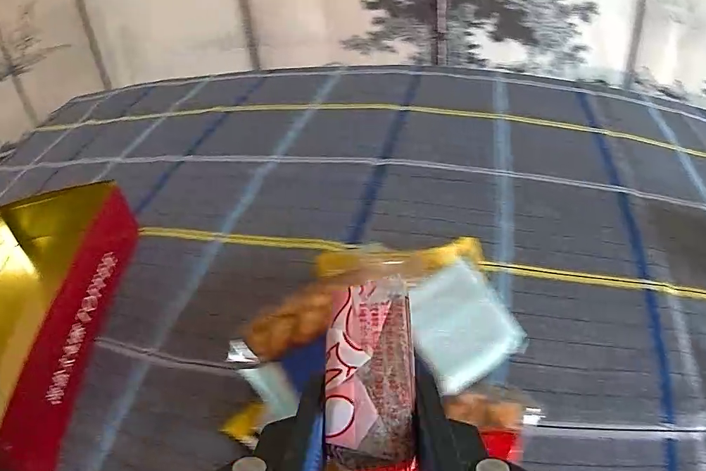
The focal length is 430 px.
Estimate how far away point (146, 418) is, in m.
0.211
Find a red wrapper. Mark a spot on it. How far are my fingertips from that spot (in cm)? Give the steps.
Where the fingertips would meet: at (372, 390), depth ≈ 12.9 cm
Red wrapper: at (370, 363), depth ≈ 10.7 cm
Ahead = object depth − fingertip depth = 10.7 − 12.9 = -2.2 cm
Right of the fingertips ≈ -0.1 cm
Down from the fingertips ≈ -1.3 cm
Straight-line distance = √(ahead² + right² + down²) = √((-2.2)² + (-0.1)² + (-1.3)²) = 2.6 cm
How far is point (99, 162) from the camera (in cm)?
42.8
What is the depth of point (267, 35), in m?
0.964
